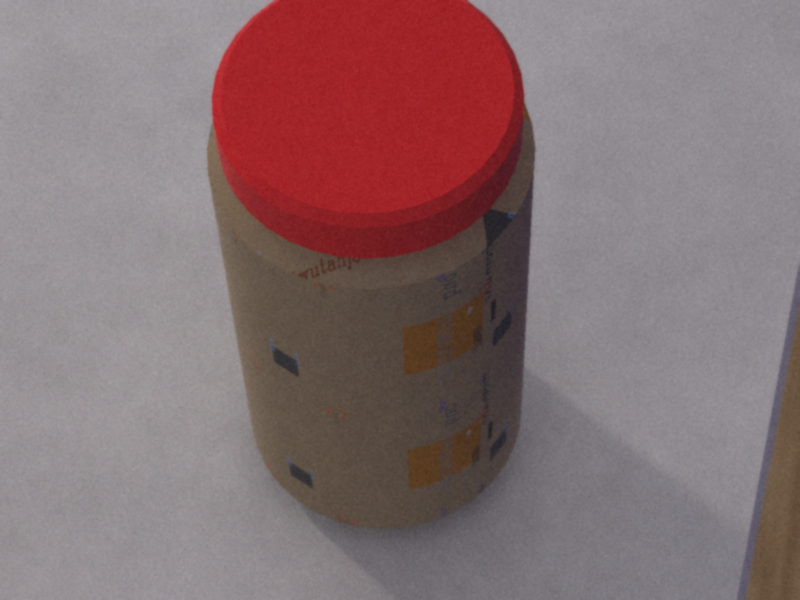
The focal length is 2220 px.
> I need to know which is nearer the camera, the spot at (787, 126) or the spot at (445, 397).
the spot at (445, 397)
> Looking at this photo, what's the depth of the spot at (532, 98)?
approximately 0.598 m
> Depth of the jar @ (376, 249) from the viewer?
approximately 0.425 m
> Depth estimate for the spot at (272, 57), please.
approximately 0.436 m
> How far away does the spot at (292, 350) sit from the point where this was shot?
approximately 0.463 m
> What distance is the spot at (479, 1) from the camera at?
approximately 0.615 m
